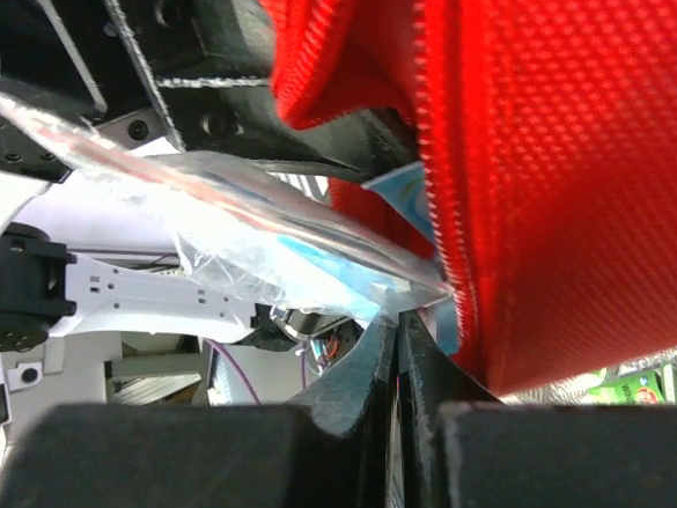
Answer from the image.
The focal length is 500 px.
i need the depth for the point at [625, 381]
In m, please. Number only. 0.333
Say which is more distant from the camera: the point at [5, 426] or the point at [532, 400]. point at [5, 426]
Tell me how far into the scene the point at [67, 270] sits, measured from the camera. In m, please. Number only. 0.461
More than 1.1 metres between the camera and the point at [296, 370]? no
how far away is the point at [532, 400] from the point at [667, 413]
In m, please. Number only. 0.431
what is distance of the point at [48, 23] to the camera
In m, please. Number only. 0.224
